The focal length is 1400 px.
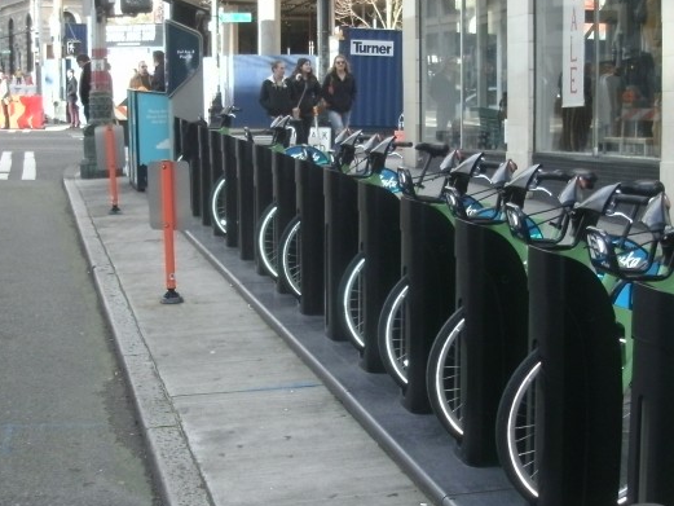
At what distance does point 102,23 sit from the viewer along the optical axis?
2279 centimetres

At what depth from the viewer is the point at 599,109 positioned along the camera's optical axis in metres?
15.4

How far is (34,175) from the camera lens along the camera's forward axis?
23.0 metres

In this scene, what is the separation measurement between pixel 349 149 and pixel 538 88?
728 cm

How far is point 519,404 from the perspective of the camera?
17.6ft

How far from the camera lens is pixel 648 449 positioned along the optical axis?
4.35m

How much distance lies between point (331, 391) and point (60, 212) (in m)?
10.3

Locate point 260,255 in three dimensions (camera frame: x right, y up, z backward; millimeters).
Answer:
(-611, -22, -11223)

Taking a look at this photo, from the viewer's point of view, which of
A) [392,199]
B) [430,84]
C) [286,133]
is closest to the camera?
[392,199]

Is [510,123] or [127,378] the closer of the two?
[127,378]

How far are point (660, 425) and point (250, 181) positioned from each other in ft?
26.7

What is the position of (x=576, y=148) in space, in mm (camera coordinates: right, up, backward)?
(2739, 1198, -15998)

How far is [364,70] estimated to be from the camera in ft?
89.4

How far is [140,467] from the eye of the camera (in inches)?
262

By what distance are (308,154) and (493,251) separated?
219 inches

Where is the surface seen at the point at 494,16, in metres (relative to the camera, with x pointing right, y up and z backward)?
(2.08, 3.11, -18.50)

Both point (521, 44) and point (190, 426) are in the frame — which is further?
point (521, 44)

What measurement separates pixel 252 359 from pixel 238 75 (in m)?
27.6

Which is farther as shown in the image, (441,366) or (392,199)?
(392,199)

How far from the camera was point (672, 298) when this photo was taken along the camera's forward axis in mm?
4120

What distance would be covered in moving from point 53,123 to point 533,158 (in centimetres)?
3243

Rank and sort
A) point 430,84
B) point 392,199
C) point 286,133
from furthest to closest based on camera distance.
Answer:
point 430,84 > point 286,133 > point 392,199

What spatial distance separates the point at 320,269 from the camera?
380 inches
